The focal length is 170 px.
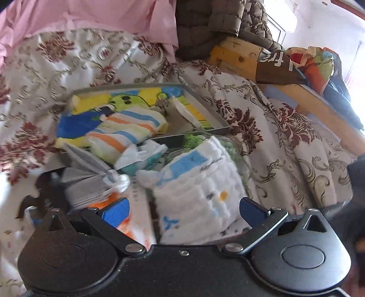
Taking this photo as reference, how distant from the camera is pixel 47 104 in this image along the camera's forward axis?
0.318 metres

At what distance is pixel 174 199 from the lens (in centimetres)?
20.1

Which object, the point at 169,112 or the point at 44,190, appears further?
the point at 169,112

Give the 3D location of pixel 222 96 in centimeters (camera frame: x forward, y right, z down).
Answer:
(46.5, 11.2, -17.7)

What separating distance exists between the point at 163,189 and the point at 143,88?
1.252ft

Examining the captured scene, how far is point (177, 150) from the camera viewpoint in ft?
0.910

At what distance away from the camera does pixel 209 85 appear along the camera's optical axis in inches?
20.08

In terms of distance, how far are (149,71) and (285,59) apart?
48.0 centimetres

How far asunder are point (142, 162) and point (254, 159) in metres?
0.266

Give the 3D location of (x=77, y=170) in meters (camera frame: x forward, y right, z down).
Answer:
(0.180, -0.132, 0.016)

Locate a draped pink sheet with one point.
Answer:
(91, 18)

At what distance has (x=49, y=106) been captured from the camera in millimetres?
320

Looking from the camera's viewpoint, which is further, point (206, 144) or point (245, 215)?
point (206, 144)

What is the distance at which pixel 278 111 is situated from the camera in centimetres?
42.7

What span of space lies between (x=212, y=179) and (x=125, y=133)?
0.153 meters

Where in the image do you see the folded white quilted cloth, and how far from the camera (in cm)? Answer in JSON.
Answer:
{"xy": [195, 189], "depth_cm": 19.8}

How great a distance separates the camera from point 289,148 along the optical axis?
36.8cm

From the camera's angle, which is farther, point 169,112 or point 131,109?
point 169,112

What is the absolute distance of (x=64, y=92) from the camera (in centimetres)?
35.7
